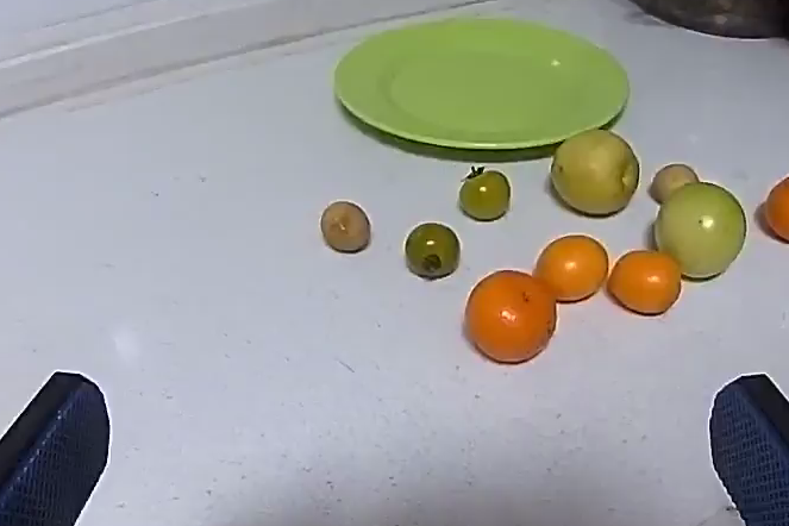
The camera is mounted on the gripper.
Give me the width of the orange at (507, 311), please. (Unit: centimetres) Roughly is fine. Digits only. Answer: 4
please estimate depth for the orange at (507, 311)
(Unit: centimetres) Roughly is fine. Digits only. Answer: 32
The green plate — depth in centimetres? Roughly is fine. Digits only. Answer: 57
